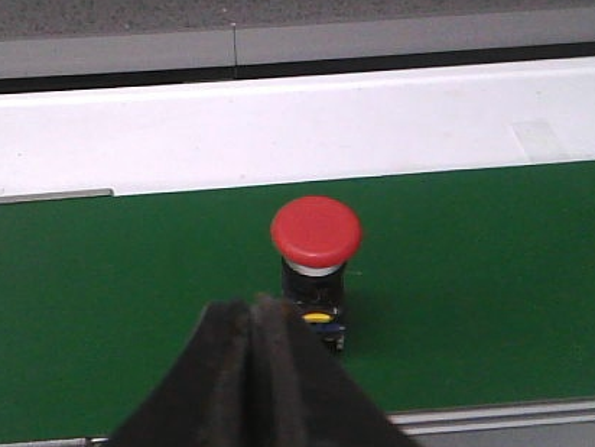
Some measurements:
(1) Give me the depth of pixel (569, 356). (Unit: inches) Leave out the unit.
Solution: 13.8
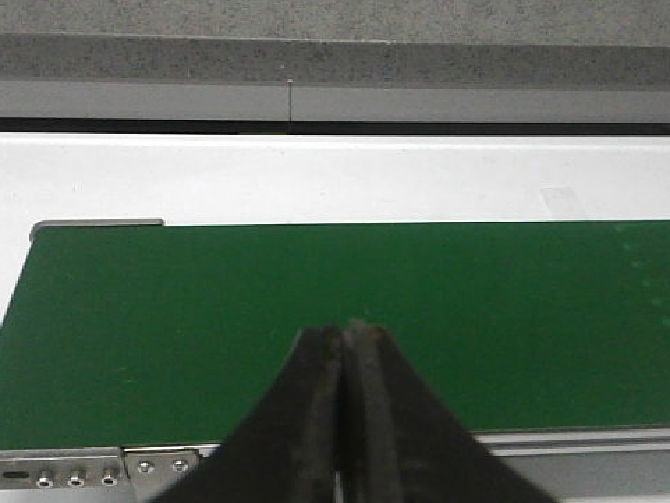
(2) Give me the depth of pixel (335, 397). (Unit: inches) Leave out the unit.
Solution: 3.9
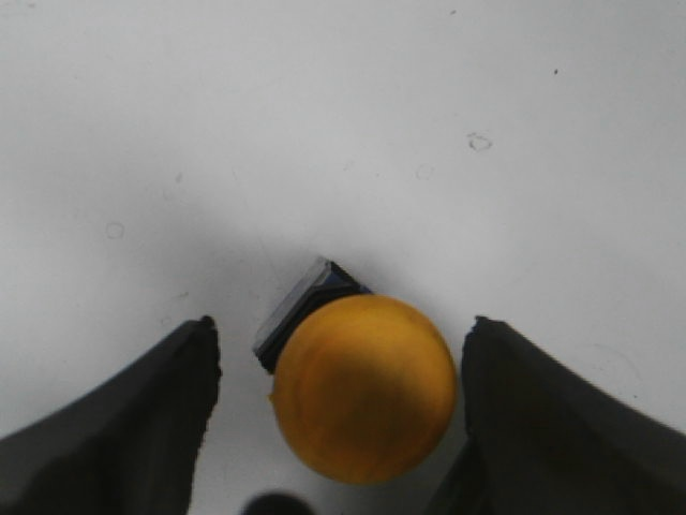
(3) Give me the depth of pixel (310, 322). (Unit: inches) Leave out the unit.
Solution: 4.3
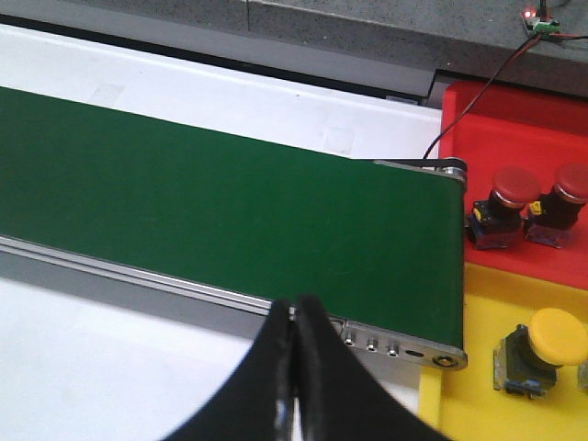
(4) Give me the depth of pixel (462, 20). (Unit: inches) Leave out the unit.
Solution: 19.2
